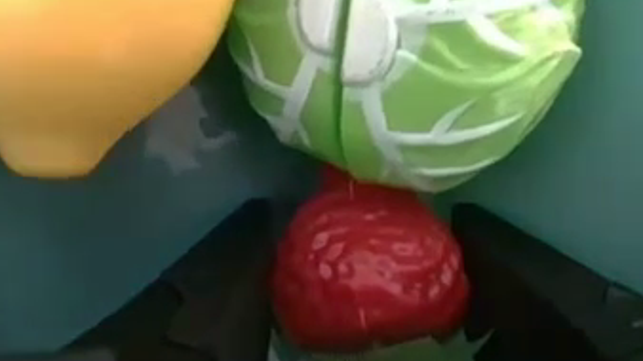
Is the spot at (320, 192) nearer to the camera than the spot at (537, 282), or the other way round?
spot at (537, 282)
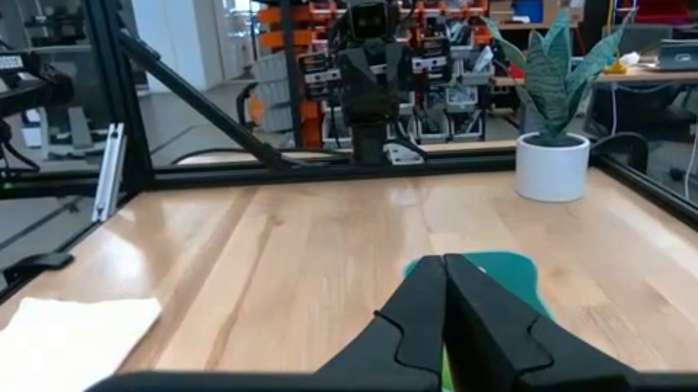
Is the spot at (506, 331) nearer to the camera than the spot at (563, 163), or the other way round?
spot at (506, 331)
